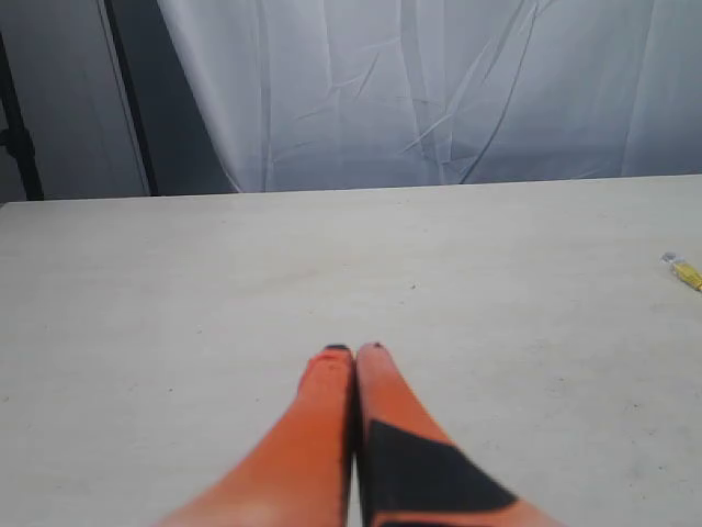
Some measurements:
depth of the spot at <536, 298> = 472 mm
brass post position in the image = Not in the image
